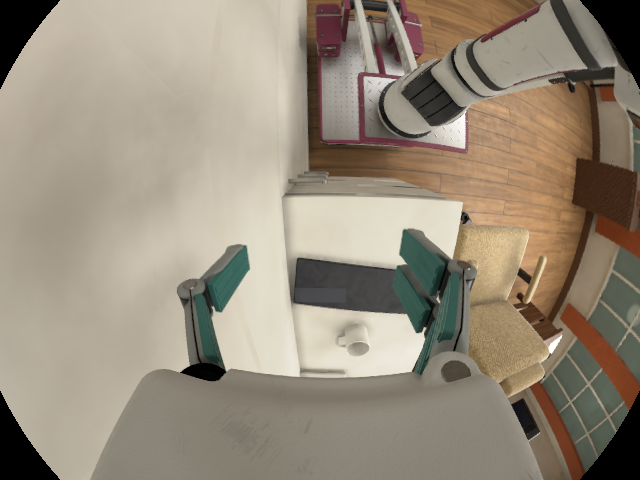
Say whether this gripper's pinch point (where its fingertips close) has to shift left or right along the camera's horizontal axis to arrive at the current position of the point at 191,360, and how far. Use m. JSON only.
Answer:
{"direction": "left", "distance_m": 0.045}

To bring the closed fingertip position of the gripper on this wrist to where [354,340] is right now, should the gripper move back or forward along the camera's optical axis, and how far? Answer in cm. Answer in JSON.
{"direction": "forward", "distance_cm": 54.2}

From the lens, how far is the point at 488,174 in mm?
1211

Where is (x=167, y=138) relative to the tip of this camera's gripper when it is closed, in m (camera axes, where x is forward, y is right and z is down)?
(0.008, -0.135, -0.104)

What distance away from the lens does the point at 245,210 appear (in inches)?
13.19

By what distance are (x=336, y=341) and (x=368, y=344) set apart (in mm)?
119

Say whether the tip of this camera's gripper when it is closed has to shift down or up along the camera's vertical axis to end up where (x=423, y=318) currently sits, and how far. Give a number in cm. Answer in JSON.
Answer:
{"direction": "down", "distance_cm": 2.5}

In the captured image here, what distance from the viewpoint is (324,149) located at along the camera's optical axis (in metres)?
1.251

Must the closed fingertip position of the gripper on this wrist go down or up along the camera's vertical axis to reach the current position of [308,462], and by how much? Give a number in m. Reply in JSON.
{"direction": "down", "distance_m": 0.017}

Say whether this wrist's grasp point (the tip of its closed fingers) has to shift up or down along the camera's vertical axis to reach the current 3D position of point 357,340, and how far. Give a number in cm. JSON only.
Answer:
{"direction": "down", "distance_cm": 32.9}

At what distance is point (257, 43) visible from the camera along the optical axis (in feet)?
0.931

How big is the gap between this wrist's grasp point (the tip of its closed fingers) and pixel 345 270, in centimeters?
53.2

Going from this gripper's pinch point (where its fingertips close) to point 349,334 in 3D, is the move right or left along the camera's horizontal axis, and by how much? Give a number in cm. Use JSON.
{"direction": "right", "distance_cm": 10.4}

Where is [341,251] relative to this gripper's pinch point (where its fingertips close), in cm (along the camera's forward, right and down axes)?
(51.7, 6.4, 2.0)

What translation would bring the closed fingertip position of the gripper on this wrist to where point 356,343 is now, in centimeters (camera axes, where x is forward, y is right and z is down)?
(62.3, 14.0, 38.6)

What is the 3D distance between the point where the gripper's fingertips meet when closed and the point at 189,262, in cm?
14.4

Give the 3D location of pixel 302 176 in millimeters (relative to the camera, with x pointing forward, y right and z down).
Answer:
(870, -74, -268)

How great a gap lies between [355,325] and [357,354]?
11.3 cm

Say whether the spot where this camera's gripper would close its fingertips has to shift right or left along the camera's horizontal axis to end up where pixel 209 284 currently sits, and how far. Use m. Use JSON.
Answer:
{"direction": "left", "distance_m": 0.055}
